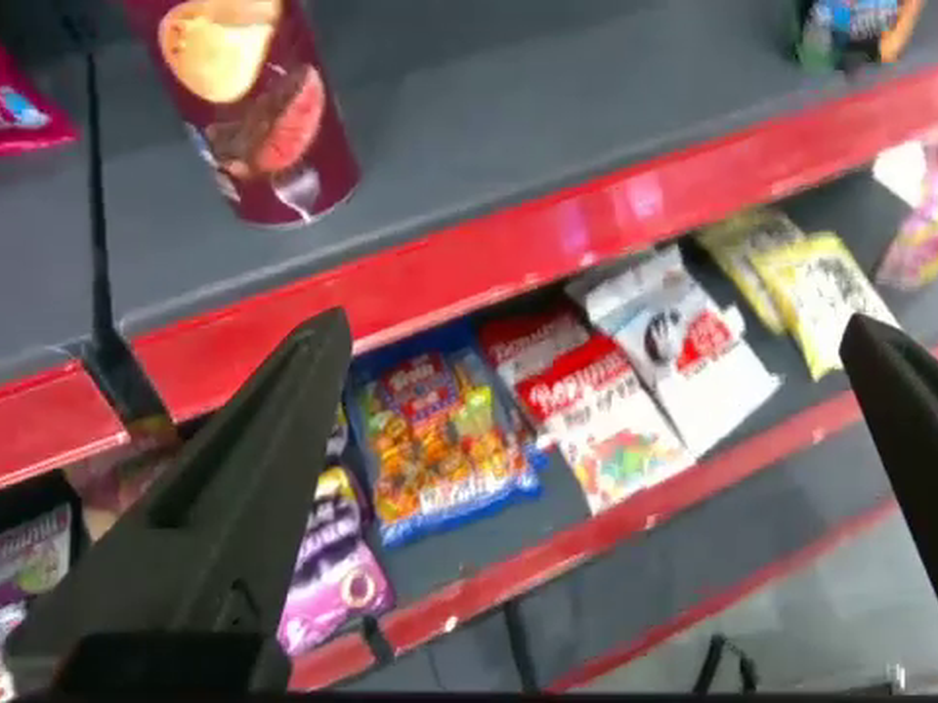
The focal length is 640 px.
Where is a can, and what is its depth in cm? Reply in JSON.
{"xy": [233, 51], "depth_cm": 23.2}
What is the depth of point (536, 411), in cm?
67.9
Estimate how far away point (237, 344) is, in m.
0.274
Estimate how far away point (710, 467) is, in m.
0.677
